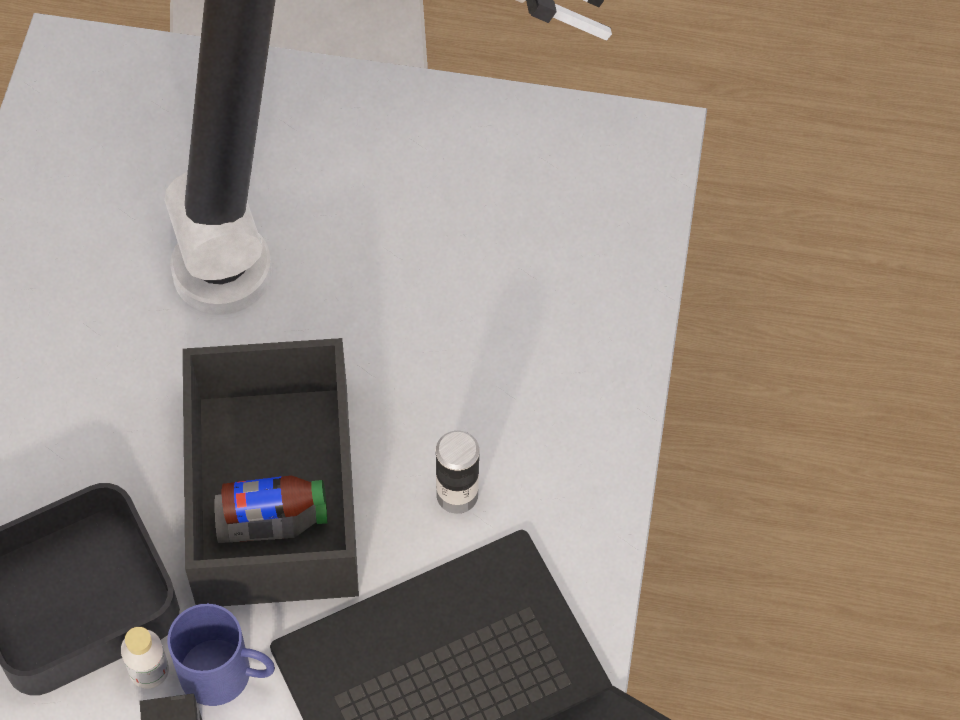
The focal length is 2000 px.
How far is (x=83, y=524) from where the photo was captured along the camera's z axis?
250.8 cm

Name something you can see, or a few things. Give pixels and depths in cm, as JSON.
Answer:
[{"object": "can", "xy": [457, 471], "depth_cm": 241.6}, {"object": "mug", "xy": [212, 654], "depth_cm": 242.4}]

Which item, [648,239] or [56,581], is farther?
[648,239]

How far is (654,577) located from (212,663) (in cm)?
121.0

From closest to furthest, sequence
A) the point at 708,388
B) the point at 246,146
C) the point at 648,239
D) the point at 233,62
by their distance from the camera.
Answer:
the point at 233,62 → the point at 246,146 → the point at 648,239 → the point at 708,388

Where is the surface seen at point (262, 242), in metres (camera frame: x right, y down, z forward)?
(-0.291, -0.157, 2.680)

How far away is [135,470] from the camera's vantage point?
8.364ft

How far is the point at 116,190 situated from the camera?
2.760 meters

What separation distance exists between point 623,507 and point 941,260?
1475mm

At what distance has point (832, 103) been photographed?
3.958 m

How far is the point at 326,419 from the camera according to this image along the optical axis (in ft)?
8.482

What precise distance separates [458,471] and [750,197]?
1595 mm

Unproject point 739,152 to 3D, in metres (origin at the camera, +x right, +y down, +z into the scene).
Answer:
(0.506, -0.404, 3.897)

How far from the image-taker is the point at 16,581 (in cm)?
246.9

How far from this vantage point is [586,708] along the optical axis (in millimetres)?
2356

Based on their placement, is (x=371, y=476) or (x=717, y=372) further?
(x=717, y=372)

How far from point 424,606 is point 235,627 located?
0.785 ft

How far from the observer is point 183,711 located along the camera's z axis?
90.37 inches
